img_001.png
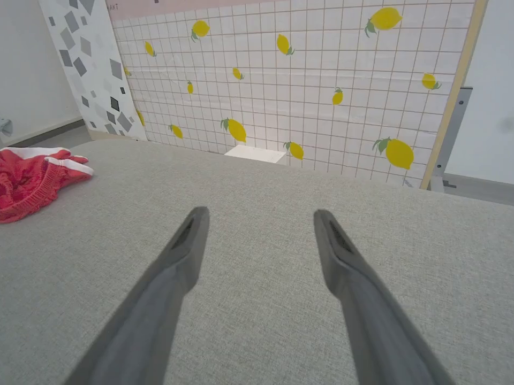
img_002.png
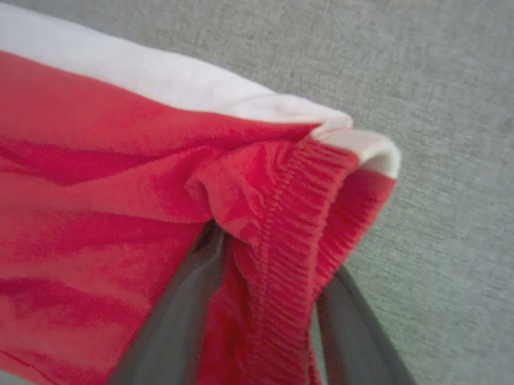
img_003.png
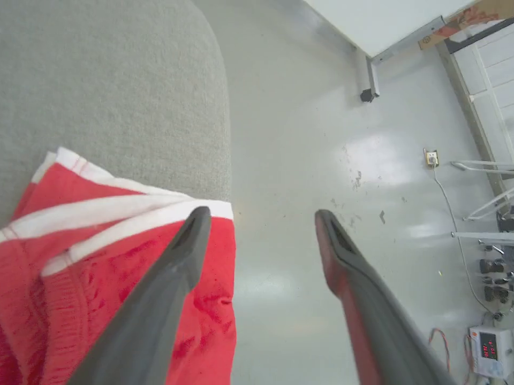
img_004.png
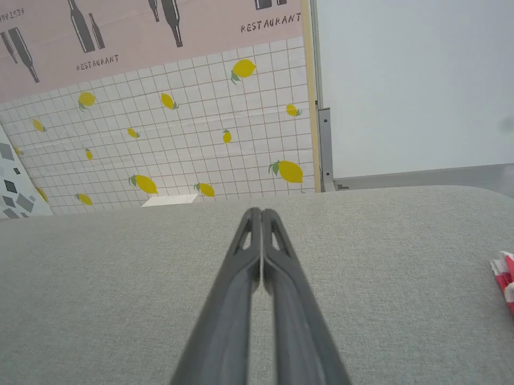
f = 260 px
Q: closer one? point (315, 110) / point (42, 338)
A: point (42, 338)
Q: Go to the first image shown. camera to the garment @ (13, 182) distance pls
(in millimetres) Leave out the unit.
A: 344
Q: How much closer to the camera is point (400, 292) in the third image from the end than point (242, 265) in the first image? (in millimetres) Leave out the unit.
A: 159
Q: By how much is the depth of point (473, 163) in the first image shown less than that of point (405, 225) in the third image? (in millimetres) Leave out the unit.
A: 447
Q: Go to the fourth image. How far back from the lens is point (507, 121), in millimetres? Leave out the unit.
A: 837
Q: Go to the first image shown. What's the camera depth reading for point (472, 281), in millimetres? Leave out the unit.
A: 230
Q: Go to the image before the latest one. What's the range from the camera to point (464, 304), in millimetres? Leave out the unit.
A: 1515
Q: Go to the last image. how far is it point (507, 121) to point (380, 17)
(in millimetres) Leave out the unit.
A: 531
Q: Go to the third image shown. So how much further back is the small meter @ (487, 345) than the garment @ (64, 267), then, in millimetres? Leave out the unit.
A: 1321
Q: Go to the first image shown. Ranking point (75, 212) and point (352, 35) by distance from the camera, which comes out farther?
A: point (352, 35)
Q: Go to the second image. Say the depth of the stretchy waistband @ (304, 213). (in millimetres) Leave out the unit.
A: 72
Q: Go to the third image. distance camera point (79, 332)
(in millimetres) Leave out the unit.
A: 143
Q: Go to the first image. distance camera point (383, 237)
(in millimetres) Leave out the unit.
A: 277
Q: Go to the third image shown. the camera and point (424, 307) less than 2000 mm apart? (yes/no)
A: yes
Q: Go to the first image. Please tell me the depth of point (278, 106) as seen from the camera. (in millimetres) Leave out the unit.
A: 833
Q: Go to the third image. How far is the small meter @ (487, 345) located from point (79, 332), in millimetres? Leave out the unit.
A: 2085
